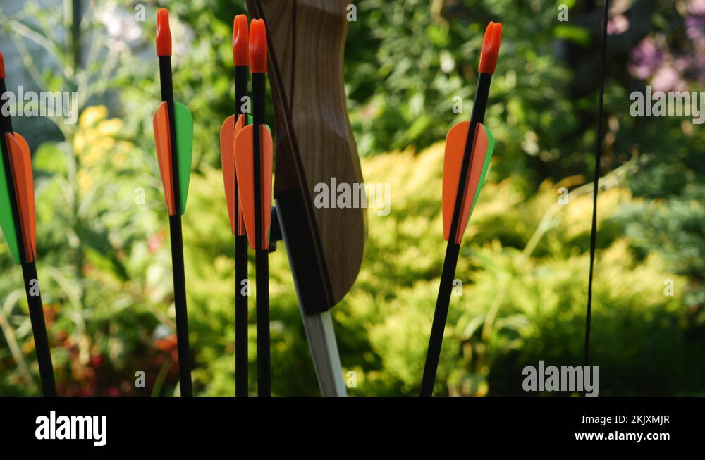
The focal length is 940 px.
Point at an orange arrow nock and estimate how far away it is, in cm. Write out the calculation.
Location: (257, 46)
Edges: (257, 19), (258, 72)
Size in pixels = sqrt((258 - 257)^2 + (72 - 19)^2) = 53 px
True size: about 3.1 cm
Depth = focal length * true size / size in pixels = 940 * 3.1 / 53 = 55.0 cm
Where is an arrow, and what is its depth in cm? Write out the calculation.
Location: (173, 182)
Edges: (165, 10), (187, 394)
Size in pixels = sqrt((187 - 165)^2 + (394 - 10)^2) = 385 px
True size: about 23.8 cm
Depth = focal length * true size / size in pixels = 940 * 23.8 / 385 = 58.1 cm
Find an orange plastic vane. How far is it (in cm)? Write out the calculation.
Location: (23, 191)
Edges: (16, 134), (32, 260)
Size in pixels = sqrt((32 - 16)^2 + (260 - 134)^2) = 127 px
True size: about 7.8 cm
Depth = focal length * true size / size in pixels = 940 * 7.8 / 127 = 57.7 cm
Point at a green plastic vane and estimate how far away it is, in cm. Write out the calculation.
Location: (184, 148)
Edges: (181, 103), (184, 212)
Size in pixels = sqrt((184 - 181)^2 + (212 - 103)^2) = 109 px
True size: about 6.8 cm
Depth = focal length * true size / size in pixels = 940 * 6.8 / 109 = 58.6 cm
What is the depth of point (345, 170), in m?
0.624
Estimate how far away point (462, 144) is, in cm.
56.6
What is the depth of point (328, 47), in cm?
61.5
